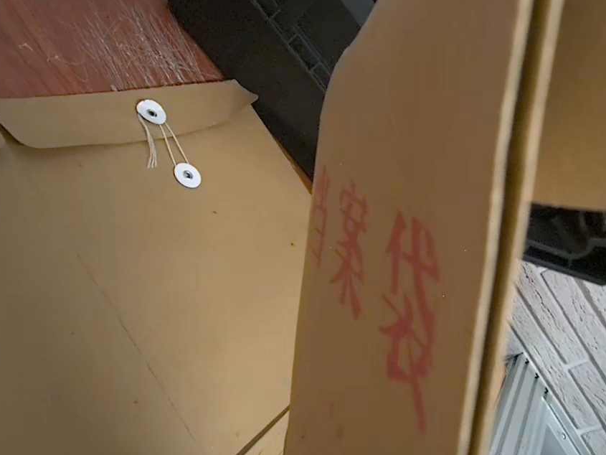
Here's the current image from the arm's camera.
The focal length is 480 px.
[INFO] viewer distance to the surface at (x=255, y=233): 19.5 in
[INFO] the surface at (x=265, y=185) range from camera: 20.9 in
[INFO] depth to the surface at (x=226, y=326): 16.8 in
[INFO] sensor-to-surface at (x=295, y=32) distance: 20.0 in
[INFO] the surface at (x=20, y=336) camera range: 13.5 in
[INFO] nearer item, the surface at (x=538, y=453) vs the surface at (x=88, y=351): the surface at (x=88, y=351)
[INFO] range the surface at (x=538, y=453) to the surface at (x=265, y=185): 20.4 in
